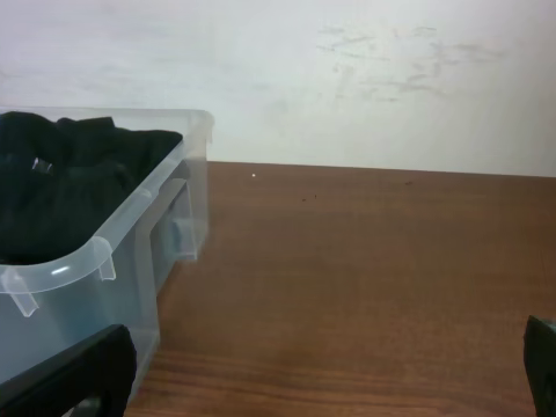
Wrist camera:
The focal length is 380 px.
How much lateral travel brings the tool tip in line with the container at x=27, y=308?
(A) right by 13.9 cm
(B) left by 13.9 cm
(B)
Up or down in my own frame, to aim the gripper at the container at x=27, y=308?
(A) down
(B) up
(A)
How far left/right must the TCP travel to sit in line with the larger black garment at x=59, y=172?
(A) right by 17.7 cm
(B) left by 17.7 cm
(B)
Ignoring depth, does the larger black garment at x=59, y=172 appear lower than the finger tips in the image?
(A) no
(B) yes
(A)
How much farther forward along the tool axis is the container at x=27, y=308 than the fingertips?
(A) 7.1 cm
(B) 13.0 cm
(A)
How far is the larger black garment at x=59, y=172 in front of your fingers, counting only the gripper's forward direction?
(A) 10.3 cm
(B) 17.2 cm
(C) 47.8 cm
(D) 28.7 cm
(B)
